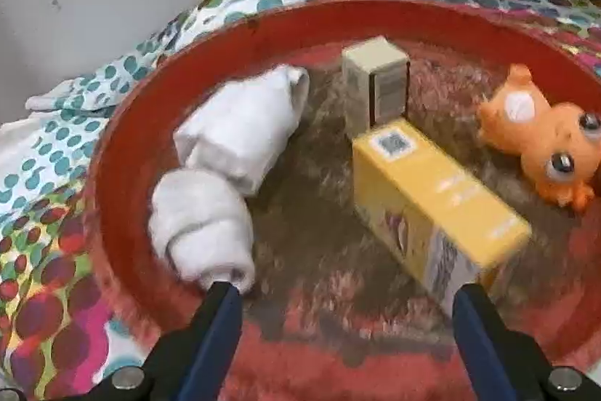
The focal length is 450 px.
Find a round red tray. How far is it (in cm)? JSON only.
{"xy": [122, 177], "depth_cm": 24.0}
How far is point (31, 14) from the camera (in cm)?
56.5
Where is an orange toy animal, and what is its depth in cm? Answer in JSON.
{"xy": [553, 140], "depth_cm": 22.0}
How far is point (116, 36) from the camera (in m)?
0.58
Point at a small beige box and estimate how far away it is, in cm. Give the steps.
Pixel: (376, 82)
Endpoints: (342, 89), (409, 85)
Span in the image = sqrt((409 - 342)^2 + (89 - 85)^2) = 67 px
Real span: about 3.7 cm
Distance = focal length * real span / span in the image = 450 * 3.7 / 67 = 24.9 cm
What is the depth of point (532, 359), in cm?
8.1
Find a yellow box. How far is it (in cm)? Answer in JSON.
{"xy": [437, 210], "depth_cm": 17.3}
